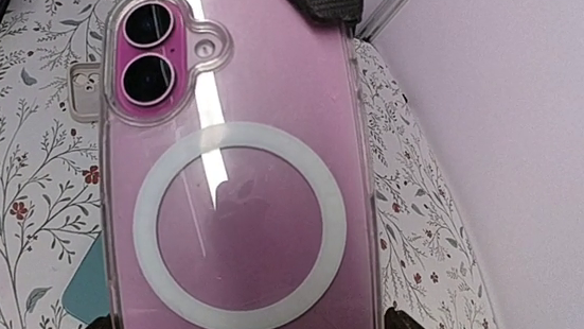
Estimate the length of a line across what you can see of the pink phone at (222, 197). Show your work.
Real span ≈ 6.9 cm
Edge pixels: (104, 204), (370, 189)
Apparent span = sqrt((370 - 104)^2 + (204 - 189)^2) = 266 px
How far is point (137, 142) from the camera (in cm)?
9.0
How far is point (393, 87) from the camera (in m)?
0.681
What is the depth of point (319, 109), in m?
0.095
